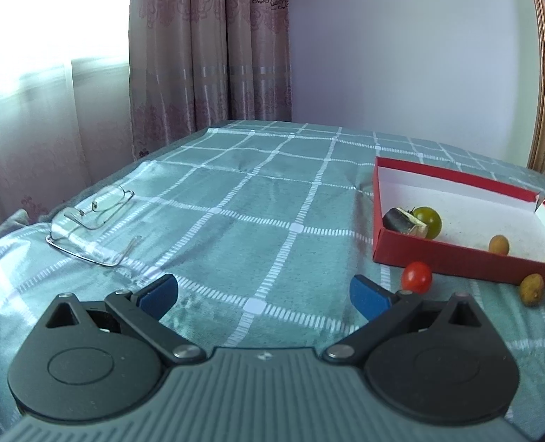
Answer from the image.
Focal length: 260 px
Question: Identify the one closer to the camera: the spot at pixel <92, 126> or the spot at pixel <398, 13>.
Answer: spot at pixel <92, 126>

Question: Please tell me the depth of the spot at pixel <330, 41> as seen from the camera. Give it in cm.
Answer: 100.5

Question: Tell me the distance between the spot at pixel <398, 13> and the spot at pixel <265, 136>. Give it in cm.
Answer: 94.4

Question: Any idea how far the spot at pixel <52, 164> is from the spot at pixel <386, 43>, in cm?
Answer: 135.0

